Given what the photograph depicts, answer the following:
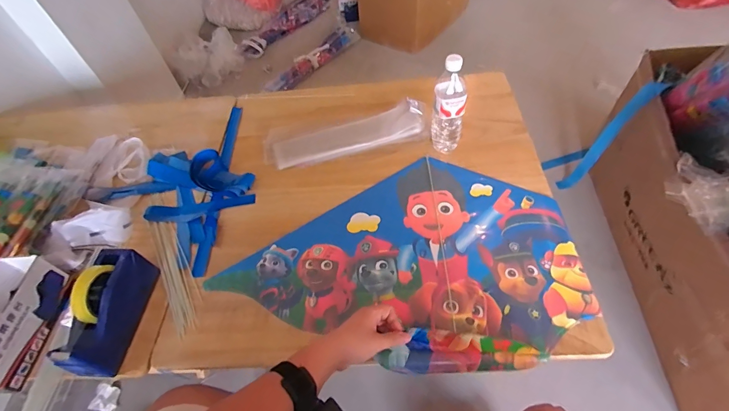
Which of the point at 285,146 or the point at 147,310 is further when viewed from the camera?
the point at 285,146

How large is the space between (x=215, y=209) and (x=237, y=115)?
324mm

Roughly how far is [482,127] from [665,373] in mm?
826

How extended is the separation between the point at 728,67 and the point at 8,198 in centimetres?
157.3

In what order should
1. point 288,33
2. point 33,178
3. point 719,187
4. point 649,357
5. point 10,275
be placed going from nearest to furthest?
point 10,275
point 719,187
point 33,178
point 649,357
point 288,33

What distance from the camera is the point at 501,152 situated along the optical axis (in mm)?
834

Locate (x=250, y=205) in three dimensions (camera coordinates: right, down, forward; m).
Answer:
(-0.256, 0.001, 0.815)

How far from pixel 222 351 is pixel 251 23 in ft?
6.962

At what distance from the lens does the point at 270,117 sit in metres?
0.999

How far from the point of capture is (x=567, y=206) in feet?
4.428

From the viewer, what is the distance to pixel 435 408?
3.195ft

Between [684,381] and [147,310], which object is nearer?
[147,310]

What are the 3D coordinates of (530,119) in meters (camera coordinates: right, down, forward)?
(0.703, -0.363, 1.530)

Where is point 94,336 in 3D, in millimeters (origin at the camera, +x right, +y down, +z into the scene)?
(-444, 214, 594)

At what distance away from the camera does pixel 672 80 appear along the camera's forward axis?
957 millimetres

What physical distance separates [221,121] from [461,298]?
77.3 cm

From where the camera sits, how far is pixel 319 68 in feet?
6.326

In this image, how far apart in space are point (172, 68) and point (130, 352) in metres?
1.566

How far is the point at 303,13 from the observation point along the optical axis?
2.301 meters

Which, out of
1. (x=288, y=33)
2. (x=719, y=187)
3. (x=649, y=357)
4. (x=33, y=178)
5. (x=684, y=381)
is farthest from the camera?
(x=288, y=33)

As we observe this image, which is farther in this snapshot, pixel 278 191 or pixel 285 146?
pixel 285 146

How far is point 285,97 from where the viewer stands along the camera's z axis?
106.0 cm

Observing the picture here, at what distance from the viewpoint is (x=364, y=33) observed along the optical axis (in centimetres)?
202.3
